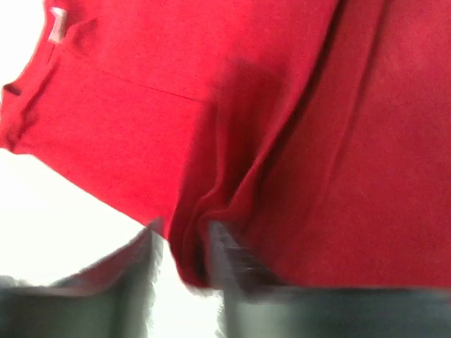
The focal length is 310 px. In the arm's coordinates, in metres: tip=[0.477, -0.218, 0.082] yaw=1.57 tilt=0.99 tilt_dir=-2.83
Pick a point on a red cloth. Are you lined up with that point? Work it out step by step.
Red cloth: pixel (321, 141)
Going straight down, the gripper lands at: (228, 221)
Gap right in the image ≈ 0.057 m
Gap up in the image ≈ 0.048 m
Image right, in the arm's axes = (cos(yaw), sin(yaw)) = (cos(1.57), sin(1.57)) = (0.001, 1.000)
Image up, in the arm's axes = (-sin(yaw), cos(yaw)) = (-1.000, 0.001)
Move = gap right × image right + gap up × image up = 0.057 × (0.001, 1.000) + 0.048 × (-1.000, 0.001) = (-0.048, 0.057) m
Goal = tip + move = (0.477, -0.218) + (-0.048, 0.057) = (0.429, -0.161) m
Length of the move = √((-0.048)² + 0.057²) = 0.075 m
Lined up (within 0.02 m)? 0.075 ≥ 0.02, so no
